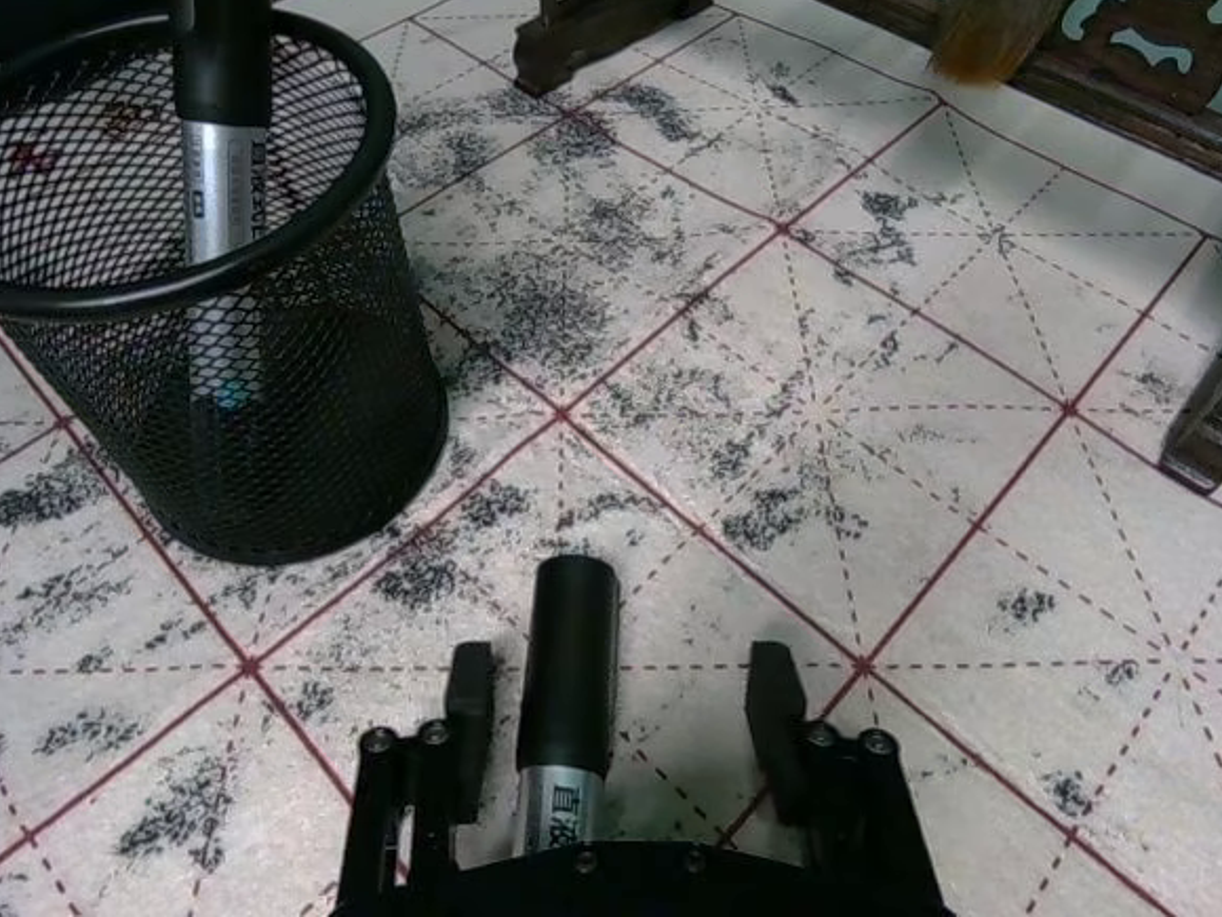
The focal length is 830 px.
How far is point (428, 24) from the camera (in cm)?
34.7
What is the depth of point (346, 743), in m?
0.179
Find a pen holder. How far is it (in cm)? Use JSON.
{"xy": [296, 414], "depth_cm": 16.6}
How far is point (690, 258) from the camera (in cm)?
26.3
